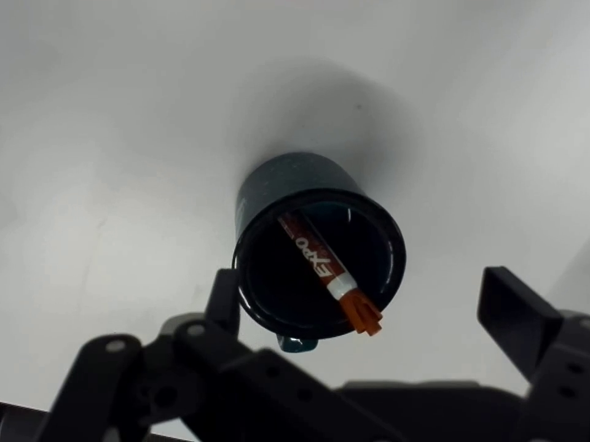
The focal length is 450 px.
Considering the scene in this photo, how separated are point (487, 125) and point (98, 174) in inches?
11.17

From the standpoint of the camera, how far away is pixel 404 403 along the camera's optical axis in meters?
0.092

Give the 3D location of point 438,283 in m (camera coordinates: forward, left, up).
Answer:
(0.398, -0.125, -0.055)

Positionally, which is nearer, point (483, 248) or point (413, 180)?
point (413, 180)

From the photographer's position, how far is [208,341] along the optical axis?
0.111 m

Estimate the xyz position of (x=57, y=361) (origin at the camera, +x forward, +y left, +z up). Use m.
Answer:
(0.373, 0.201, -0.119)

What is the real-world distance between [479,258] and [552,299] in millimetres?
96

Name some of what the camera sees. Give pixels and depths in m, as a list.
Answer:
- marker (325, 264): 0.278 m

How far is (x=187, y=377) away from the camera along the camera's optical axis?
0.111 metres

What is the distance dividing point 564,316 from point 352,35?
0.757ft

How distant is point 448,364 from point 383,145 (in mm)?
238

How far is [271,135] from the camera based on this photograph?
318mm

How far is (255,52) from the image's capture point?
0.294 m

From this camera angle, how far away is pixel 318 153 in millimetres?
330

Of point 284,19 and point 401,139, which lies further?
point 401,139

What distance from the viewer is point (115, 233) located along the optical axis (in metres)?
0.331

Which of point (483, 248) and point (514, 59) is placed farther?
point (483, 248)

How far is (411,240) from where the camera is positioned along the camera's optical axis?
1.228 ft
